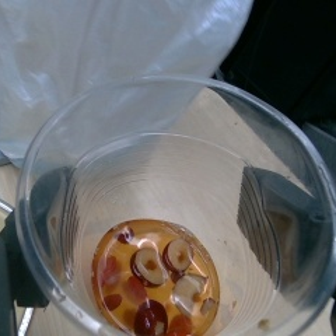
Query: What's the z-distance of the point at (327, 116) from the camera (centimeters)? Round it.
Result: The depth is 199 cm.
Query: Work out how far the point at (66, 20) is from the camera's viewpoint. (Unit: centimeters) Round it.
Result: About 17 cm from the camera.
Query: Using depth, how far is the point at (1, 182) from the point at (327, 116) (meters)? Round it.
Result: Just about 2.07 m.
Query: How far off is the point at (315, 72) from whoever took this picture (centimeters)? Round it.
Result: 159 cm, roughly.
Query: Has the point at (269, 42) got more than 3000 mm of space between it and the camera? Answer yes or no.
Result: no
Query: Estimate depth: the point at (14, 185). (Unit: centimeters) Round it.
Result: The camera is 30 cm from the point at (14, 185).
